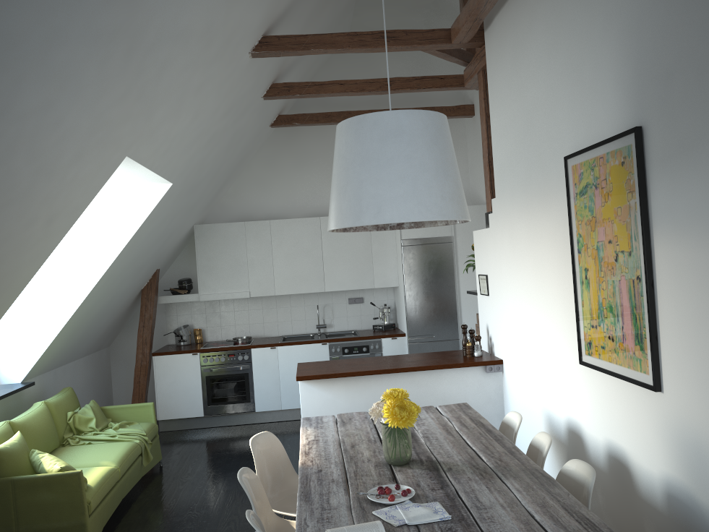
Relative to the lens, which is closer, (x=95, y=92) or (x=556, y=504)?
(x=556, y=504)

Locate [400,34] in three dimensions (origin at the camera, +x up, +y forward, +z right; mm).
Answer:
(1853, 5120, 364)

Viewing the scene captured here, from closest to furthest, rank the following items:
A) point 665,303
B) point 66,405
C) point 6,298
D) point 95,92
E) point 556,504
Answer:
point 556,504
point 665,303
point 95,92
point 6,298
point 66,405

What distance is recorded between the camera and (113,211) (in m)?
5.58

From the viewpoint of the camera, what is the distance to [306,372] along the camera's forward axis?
5.25 meters

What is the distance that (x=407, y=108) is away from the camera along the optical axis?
7.81m

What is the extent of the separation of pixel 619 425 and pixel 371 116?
6.54 feet

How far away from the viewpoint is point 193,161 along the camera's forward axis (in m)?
5.73

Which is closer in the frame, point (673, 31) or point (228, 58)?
point (673, 31)

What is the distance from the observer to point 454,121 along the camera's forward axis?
830 cm

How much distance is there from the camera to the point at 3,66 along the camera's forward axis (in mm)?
2431

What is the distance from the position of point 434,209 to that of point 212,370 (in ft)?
16.7

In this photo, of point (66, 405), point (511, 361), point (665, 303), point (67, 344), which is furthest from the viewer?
point (67, 344)

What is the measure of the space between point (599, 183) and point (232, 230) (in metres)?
5.17

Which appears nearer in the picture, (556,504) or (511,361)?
(556,504)

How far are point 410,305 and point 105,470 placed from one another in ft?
12.8

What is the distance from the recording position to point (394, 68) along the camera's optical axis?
27.0 ft

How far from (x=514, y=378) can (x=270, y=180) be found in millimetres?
4397

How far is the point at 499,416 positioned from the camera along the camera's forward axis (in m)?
5.26

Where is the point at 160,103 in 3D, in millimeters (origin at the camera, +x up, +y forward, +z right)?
(1042, 4098, -1238)

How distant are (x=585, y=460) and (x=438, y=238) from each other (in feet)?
13.3

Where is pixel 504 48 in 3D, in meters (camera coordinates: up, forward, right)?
(1.57, 4.63, 1.09)

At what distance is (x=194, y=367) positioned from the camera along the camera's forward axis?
7333 mm
